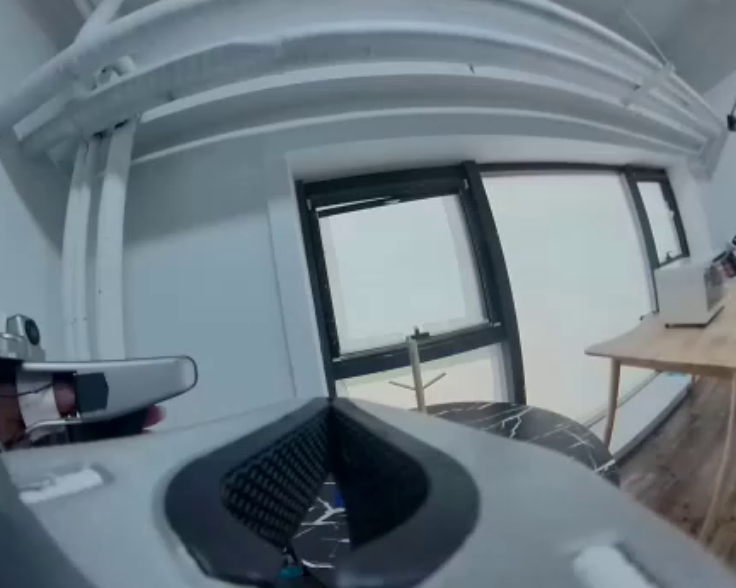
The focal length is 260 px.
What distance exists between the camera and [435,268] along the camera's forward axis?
1327mm

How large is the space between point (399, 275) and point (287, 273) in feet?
2.06

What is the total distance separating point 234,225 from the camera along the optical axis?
0.84m

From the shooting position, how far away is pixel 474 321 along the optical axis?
1344 millimetres

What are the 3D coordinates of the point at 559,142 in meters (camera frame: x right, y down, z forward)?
(1.111, -0.813, 1.154)

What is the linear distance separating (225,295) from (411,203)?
1.02 m

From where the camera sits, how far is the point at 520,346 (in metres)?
1.24

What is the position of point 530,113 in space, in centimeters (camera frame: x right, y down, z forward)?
(91.0, -93.4, 109.2)

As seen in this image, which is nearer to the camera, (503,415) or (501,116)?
(503,415)

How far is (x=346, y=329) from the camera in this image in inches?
49.14

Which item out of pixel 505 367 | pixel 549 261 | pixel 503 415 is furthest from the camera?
pixel 549 261

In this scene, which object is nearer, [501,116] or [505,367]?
[501,116]

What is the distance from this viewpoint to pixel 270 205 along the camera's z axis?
853 millimetres

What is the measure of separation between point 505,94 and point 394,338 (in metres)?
1.38

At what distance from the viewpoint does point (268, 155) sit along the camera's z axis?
2.828 feet

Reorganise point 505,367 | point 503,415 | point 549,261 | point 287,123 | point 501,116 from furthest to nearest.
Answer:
point 549,261, point 505,367, point 501,116, point 287,123, point 503,415

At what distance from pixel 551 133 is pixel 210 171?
1691mm

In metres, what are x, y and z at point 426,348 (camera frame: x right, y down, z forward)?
(0.279, 0.258, 1.214)

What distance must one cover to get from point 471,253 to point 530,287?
1.369ft

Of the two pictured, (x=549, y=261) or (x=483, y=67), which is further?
(x=549, y=261)

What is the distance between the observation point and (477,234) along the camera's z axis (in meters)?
1.29

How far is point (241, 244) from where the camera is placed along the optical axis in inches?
32.96

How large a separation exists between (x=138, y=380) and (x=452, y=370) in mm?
1345
